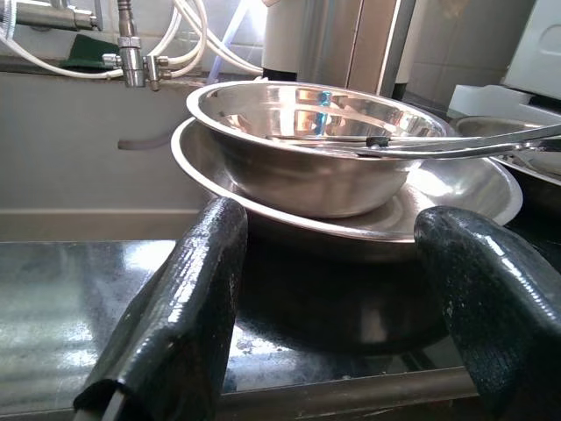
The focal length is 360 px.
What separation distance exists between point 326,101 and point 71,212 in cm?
50.0

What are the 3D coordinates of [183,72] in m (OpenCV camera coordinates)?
(-0.119, -0.157, 0.420)

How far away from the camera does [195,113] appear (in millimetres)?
164

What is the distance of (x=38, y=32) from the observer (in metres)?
0.471

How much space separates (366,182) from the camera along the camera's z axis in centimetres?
16.0

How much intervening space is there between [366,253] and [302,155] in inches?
1.86

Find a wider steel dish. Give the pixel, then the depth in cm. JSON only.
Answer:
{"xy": [438, 197], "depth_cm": 21.2}

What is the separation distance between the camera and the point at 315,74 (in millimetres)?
382

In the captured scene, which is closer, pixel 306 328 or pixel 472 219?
pixel 472 219

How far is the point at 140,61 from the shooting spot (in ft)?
1.273

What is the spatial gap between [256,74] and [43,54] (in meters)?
0.296

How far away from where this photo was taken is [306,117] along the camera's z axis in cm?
24.2

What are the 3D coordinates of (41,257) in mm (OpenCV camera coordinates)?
(-91, 20, 132)

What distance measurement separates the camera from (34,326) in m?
0.108

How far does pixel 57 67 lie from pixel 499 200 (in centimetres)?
52.1

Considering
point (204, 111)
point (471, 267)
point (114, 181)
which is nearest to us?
point (471, 267)

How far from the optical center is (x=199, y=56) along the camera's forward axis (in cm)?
42.1

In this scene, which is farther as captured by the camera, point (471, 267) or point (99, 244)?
point (99, 244)
